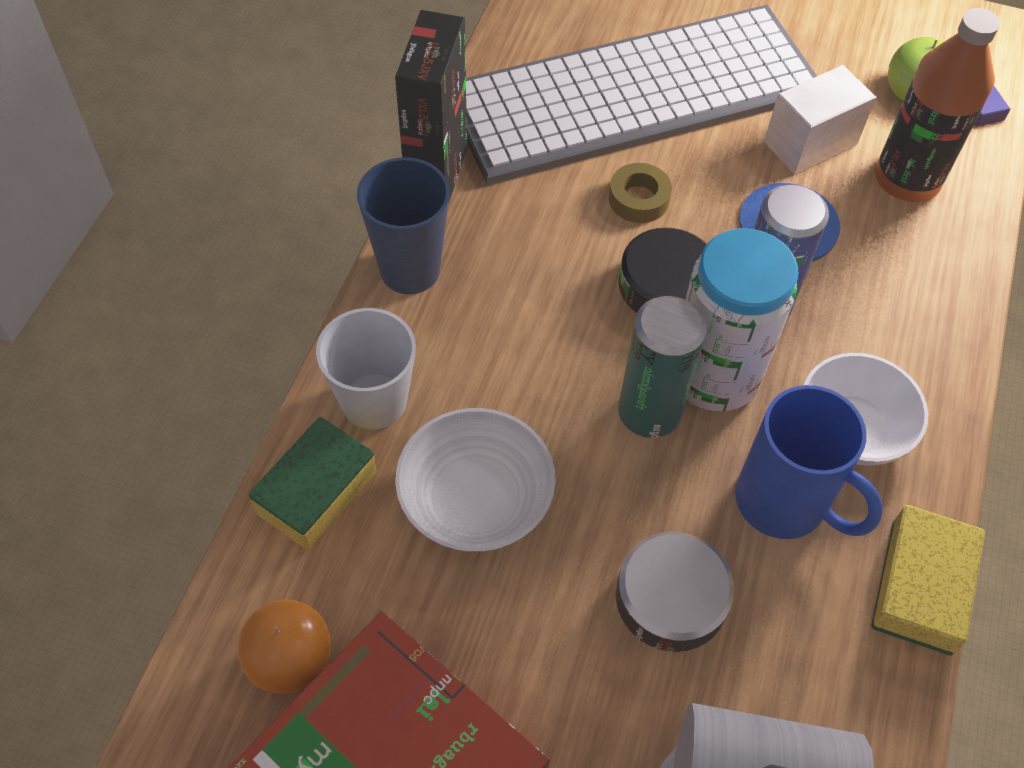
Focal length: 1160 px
[request] Please determine whether the spot at pixel (65, 321) is closer to the camera than the can at (658, 265). Yes or no?
[reply] No.
[request] Is the spot at pixel (220, 479) or the cup at (405, 205) the nearer one?
[reply] The cup at (405, 205).
[request] Distance of the box at (434, 93) relative to the spot at pixel (989, 565) (millimeters)?
[reply] About 1368 millimeters.
